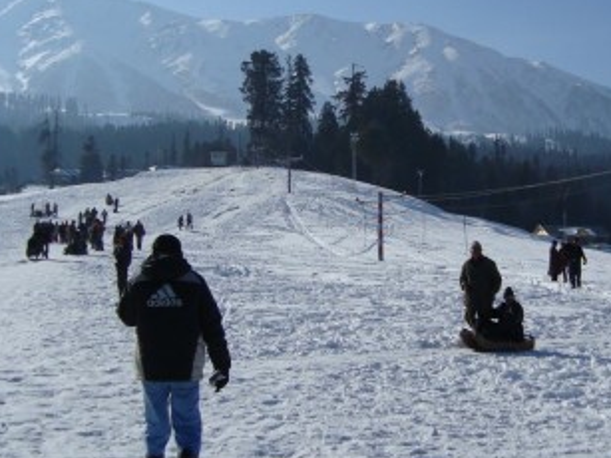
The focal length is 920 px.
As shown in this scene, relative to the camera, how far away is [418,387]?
1051 cm

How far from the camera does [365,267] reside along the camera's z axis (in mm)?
32575

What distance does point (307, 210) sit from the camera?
61684mm

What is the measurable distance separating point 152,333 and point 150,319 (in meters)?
0.09

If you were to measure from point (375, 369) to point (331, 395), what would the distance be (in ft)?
5.80

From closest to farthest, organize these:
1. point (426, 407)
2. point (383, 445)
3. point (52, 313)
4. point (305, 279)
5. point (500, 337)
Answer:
point (383, 445) → point (426, 407) → point (500, 337) → point (52, 313) → point (305, 279)

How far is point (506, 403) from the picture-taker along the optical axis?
9580 mm

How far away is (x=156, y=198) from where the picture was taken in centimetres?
7479

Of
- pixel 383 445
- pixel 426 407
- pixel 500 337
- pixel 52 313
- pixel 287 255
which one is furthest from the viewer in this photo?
pixel 287 255

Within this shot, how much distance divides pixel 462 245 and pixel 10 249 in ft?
71.7

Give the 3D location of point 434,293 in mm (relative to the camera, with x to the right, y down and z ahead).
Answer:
(3175, 1590, 22387)

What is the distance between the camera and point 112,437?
8195 millimetres

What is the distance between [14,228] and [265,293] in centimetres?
3765

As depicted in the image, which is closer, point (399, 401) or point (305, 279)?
point (399, 401)

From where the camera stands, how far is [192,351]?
625cm

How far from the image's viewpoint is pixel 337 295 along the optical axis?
71.6 feet

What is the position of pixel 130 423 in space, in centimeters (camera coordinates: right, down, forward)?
(-160, 179, 872)

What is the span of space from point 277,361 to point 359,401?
2.99m

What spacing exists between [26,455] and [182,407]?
2.04 meters

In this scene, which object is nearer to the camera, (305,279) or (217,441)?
(217,441)

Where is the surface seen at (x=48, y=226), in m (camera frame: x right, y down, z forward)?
(-9.60, -0.12, 35.66)

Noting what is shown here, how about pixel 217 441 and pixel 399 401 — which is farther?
pixel 399 401

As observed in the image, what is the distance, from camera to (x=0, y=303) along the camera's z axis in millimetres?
19213
